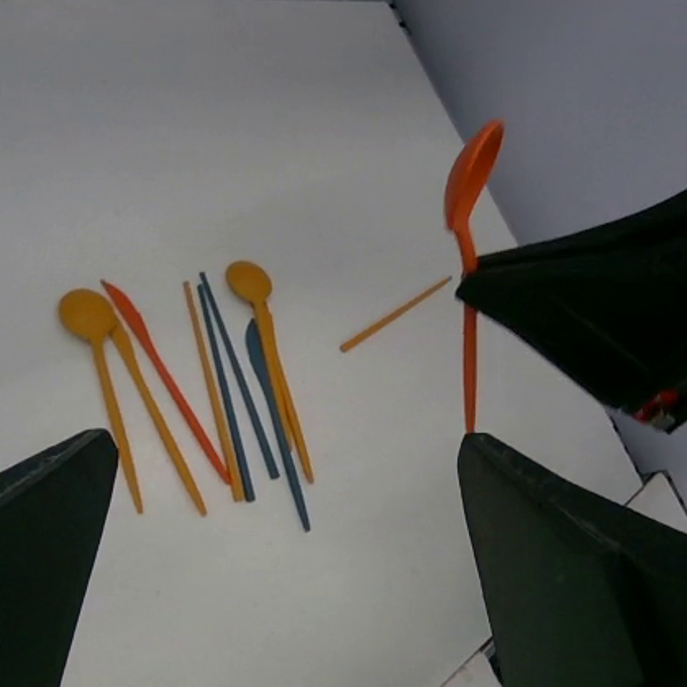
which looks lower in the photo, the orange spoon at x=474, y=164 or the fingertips The fingertips.
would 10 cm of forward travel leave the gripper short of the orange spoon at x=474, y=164 Yes.
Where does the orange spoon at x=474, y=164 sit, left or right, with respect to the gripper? Right.
